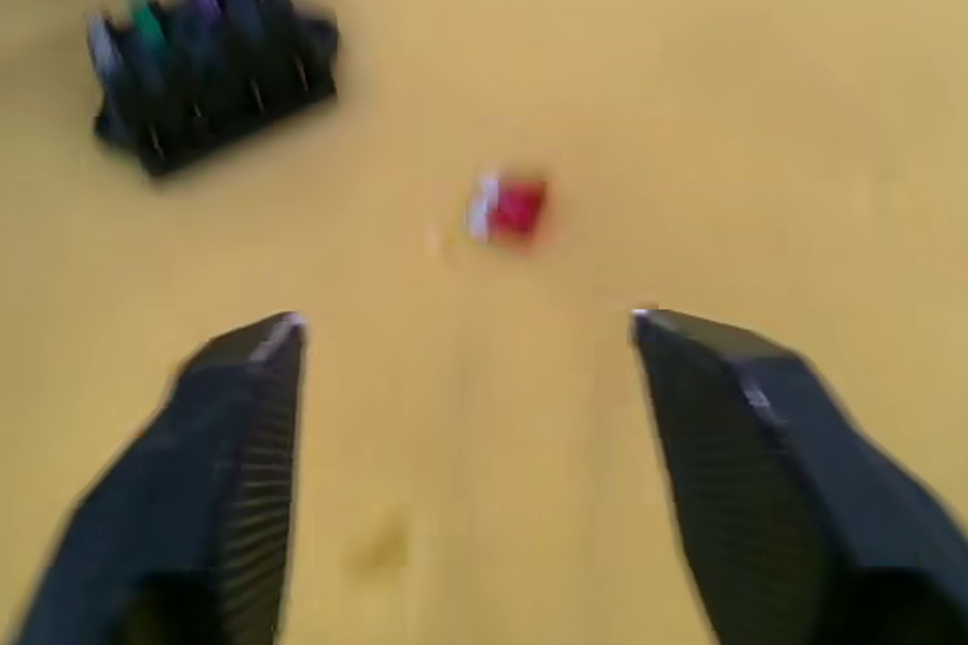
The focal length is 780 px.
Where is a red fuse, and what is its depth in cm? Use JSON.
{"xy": [507, 207], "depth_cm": 21.0}
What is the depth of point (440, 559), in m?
0.159
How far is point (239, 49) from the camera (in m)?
0.226
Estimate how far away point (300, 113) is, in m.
0.251
